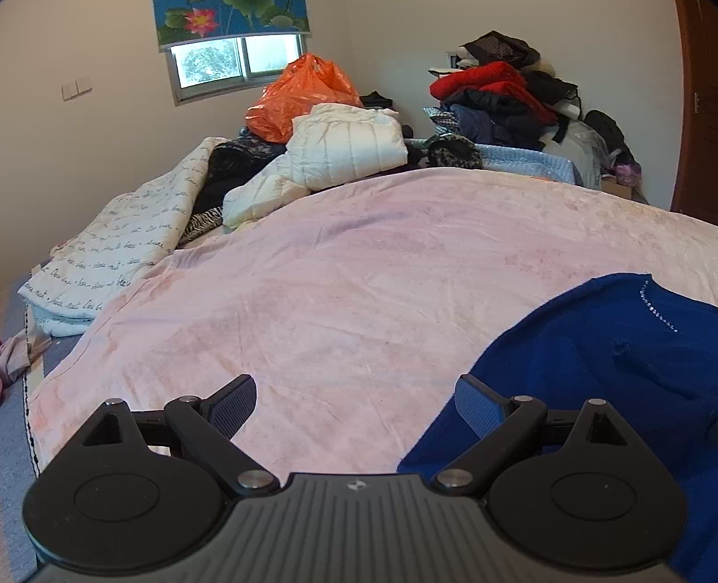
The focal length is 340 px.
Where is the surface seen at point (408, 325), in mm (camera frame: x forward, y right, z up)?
(340, 50, -34)

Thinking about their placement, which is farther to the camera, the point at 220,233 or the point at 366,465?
the point at 220,233

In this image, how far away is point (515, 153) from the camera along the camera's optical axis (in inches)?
35.71

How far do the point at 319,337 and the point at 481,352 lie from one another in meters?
0.158

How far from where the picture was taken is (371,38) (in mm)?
2285

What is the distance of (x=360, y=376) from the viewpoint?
0.959 feet

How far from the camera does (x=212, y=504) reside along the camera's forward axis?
49 millimetres

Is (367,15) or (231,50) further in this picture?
(367,15)

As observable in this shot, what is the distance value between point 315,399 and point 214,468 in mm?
220

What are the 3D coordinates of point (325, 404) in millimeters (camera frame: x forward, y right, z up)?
(271, -28, -93)

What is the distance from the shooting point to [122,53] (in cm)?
118.1

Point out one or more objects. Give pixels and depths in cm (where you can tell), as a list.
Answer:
- brown door (701, 108)
- dark blue sweater (610, 368): 24.6 cm
- white padded jacket (342, 149): 74.3 cm
- script-print quilt (123, 249): 61.5 cm
- pink blanket (360, 290): 39.8 cm
- orange plastic bag (301, 95): 92.7 cm

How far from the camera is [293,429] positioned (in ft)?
0.824

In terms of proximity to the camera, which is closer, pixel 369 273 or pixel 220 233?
pixel 369 273

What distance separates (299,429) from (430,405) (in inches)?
4.18

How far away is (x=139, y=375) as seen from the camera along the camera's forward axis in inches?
11.67

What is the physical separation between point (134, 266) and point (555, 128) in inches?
80.64

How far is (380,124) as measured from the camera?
30.53 inches
